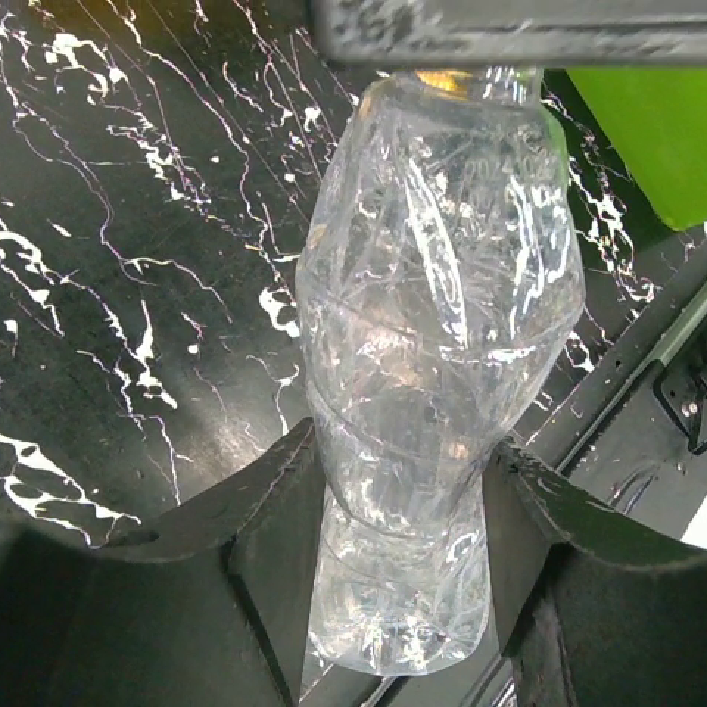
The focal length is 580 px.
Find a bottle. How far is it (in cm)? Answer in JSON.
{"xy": [442, 286], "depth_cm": 10.6}
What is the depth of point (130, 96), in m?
0.349
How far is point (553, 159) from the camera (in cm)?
10.6
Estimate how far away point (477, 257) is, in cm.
10.6
